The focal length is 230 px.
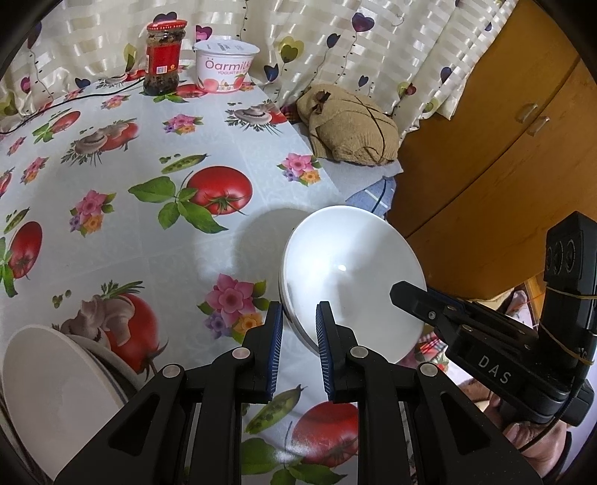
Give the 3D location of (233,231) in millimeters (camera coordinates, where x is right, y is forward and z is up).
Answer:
(-57, 202, 17)

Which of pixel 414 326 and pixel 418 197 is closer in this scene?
pixel 414 326

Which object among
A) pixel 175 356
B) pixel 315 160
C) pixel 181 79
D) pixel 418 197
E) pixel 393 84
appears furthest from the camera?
pixel 418 197

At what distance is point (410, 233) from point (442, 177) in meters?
0.28

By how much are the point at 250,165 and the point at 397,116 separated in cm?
67.6

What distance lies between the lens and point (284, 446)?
0.13 m

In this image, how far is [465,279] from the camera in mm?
713

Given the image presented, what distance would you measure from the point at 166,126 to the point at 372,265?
11.78 inches

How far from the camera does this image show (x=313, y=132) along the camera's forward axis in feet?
1.68

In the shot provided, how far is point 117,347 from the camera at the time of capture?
12.2 centimetres

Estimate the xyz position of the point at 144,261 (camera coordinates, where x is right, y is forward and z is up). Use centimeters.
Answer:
(-12.6, 16.0, -0.9)

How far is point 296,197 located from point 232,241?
9.0cm

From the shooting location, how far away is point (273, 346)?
0.09m

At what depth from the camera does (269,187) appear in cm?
24.0

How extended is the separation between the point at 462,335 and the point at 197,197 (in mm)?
234

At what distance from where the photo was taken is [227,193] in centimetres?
21.9

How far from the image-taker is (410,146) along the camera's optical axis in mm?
746

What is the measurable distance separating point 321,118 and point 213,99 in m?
0.27

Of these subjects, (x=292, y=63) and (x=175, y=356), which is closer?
(x=175, y=356)

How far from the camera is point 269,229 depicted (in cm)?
21.5

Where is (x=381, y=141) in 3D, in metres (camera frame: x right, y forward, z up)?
(0.210, 0.494, 0.269)

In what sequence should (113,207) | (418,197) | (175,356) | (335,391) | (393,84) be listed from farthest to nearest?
(418,197), (393,84), (113,207), (175,356), (335,391)

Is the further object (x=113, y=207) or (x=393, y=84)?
(x=393, y=84)
